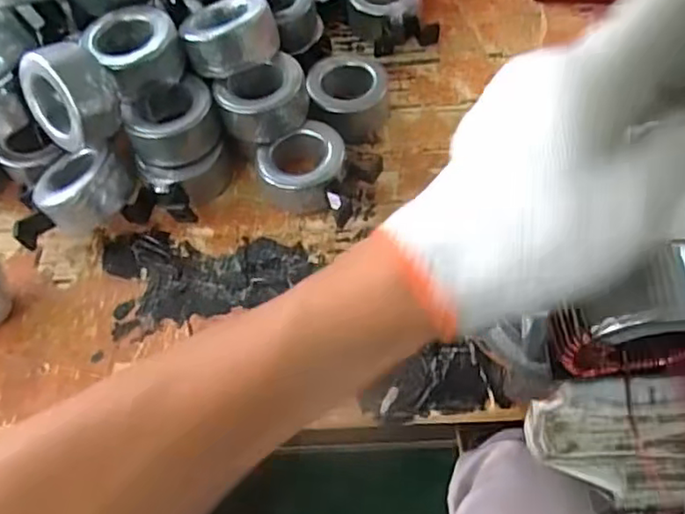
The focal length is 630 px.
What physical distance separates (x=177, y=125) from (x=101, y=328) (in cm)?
15.9

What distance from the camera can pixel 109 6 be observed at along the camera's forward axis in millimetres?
484

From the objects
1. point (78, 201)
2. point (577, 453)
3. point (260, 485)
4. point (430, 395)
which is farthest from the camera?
point (260, 485)

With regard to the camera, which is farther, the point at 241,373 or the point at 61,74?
the point at 61,74

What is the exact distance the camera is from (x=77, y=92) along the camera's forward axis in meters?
0.431

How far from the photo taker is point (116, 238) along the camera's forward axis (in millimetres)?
490

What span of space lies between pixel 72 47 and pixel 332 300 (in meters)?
0.328

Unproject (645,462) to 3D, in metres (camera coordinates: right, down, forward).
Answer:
(0.130, 0.088, 0.266)

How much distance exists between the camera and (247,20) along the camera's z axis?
466mm

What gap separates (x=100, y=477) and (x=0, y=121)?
387 millimetres

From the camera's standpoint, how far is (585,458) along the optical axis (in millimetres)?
266

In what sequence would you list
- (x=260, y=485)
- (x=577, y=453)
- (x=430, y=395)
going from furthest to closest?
(x=260, y=485)
(x=430, y=395)
(x=577, y=453)

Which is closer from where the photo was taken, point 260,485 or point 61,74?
point 61,74

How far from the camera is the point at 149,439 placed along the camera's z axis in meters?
0.207

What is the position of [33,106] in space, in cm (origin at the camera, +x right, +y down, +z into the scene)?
(-22.6, -11.0, 46.3)

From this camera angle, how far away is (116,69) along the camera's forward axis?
45.7cm

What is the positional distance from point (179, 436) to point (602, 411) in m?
0.176

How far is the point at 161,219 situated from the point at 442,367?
246 millimetres

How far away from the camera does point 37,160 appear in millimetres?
504

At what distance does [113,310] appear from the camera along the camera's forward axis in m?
0.462

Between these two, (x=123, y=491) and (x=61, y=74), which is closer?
(x=123, y=491)

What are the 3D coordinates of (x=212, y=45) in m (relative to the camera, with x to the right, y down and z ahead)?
(-0.096, -0.156, 0.462)

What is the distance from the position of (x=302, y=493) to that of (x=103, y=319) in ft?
2.481
